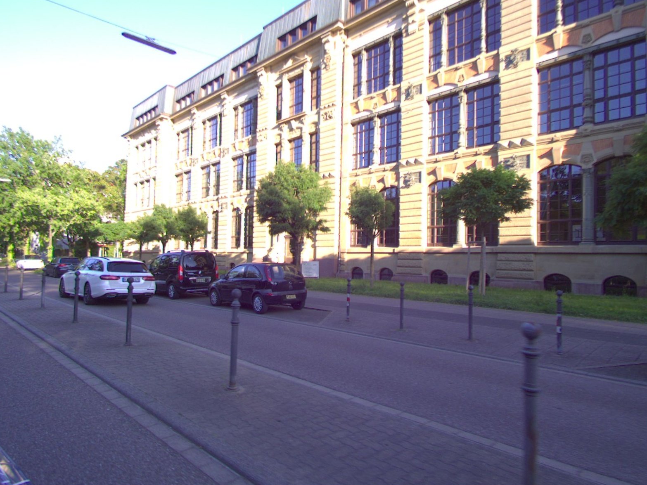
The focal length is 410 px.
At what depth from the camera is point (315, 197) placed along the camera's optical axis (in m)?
20.5

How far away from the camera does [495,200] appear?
14172 mm

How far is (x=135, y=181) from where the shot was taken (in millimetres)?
50322

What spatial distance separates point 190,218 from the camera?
29322mm

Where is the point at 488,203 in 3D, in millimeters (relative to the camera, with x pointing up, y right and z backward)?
(1295, 5590, -14107)

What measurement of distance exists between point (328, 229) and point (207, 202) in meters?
20.3

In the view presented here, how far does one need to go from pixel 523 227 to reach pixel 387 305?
30.8 feet

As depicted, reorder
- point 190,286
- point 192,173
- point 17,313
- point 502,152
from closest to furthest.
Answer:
point 17,313, point 190,286, point 502,152, point 192,173

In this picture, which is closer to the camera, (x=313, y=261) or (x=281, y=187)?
(x=281, y=187)

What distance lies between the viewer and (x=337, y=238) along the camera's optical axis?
87.9 feet

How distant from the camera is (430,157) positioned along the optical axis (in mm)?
22634

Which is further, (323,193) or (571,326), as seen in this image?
(323,193)

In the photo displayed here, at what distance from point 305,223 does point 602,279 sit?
13.0m

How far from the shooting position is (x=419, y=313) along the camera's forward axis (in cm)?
1131

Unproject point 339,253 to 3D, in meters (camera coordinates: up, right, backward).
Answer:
(-0.68, 1.01, -26.74)

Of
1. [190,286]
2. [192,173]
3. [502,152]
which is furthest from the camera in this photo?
[192,173]

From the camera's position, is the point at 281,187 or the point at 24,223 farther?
the point at 24,223

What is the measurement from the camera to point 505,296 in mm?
14342

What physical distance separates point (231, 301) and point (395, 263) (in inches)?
496

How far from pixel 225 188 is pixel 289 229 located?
1803 cm

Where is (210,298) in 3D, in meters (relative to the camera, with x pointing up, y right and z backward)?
(-1.80, -3.72, -13.51)

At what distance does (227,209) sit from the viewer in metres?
36.7

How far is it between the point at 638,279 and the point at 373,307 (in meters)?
11.1
